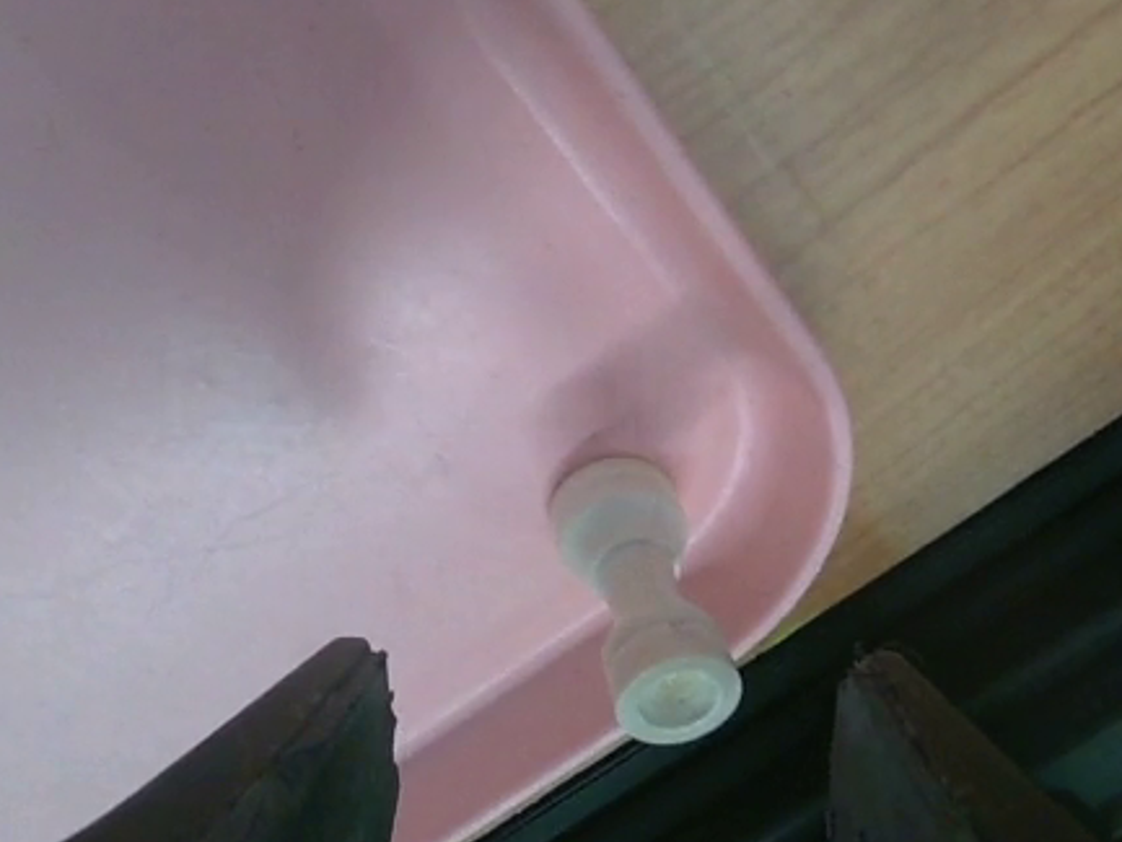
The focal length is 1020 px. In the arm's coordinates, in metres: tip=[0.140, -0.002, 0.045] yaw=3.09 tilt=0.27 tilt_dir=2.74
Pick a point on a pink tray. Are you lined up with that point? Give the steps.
Pink tray: pixel (247, 229)
Where the gripper would land: (597, 611)
Error right in the image ≈ -0.029 m
Error up in the image ≈ 0.037 m
Image right, in the arm's axes = (cos(yaw), sin(yaw)) = (cos(3.09), sin(3.09)) = (-0.999, 0.052)
Image up, in the arm's axes = (-sin(yaw), cos(yaw)) = (-0.052, -0.999)
Move = error right × image right + error up × image up = -0.029 × (-0.999, 0.052) + 0.037 × (-0.052, -0.999) = (0.027, -0.038) m
Target = tip + move = (0.140, -0.002) + (0.027, -0.038) = (0.167, -0.040) m
Distance to move = √(0.027² + (-0.038)²) = 0.047 m
Lined up (within 0.02 m)? 0.047 ≥ 0.02, so no
